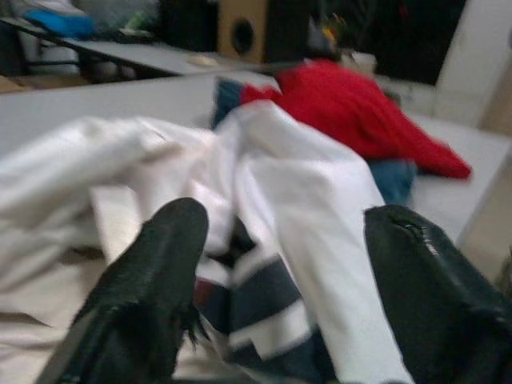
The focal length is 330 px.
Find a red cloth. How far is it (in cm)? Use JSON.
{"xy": [330, 98], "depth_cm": 39.0}
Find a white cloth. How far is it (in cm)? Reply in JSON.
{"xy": [299, 190], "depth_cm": 16.2}
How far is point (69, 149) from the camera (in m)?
0.176
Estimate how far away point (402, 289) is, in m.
0.075
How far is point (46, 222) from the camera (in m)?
0.171
